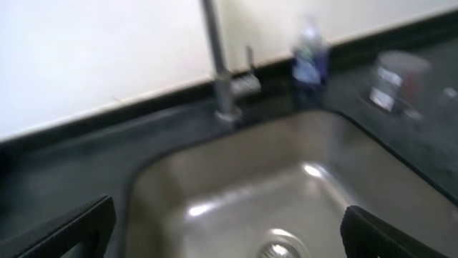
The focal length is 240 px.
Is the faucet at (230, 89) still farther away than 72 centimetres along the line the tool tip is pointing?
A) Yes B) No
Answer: B
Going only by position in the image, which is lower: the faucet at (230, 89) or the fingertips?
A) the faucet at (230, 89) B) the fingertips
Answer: B
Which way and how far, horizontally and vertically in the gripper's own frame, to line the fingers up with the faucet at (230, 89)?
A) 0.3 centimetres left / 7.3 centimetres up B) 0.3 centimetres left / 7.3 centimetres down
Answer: B
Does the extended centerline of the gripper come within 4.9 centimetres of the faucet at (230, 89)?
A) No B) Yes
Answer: A
